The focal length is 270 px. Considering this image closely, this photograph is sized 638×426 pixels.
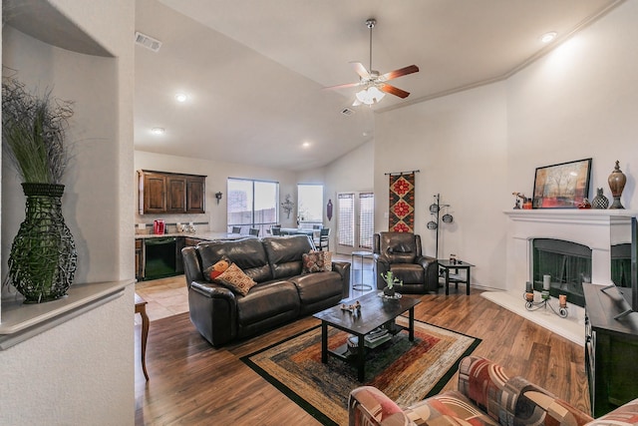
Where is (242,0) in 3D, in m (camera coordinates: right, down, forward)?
(-0.84, -2.35, 3.04)

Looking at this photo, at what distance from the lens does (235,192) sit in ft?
26.8

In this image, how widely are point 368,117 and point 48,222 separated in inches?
261

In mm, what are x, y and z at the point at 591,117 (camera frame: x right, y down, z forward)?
(3293, -1156, 3320)

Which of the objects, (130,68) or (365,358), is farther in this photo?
(365,358)

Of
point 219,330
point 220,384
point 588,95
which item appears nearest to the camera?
point 220,384

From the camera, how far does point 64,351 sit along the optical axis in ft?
3.78

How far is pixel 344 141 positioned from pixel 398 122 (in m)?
2.12

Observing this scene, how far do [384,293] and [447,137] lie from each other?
3.75 metres

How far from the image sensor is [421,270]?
464 cm

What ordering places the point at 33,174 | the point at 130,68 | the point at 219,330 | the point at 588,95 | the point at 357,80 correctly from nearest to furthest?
the point at 33,174 < the point at 130,68 < the point at 219,330 < the point at 588,95 < the point at 357,80

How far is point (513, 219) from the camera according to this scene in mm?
4422

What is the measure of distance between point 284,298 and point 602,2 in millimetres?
4844

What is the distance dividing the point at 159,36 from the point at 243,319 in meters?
3.70

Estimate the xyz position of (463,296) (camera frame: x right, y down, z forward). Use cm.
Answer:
(237, 138, 453)

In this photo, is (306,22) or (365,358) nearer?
(365,358)

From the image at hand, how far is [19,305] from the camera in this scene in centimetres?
109

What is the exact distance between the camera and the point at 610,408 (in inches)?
67.4

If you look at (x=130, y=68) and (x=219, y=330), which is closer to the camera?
(x=130, y=68)

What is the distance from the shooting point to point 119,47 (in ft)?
4.81

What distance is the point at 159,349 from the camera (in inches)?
110

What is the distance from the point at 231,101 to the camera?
5207 mm

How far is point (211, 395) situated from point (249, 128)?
5388 millimetres
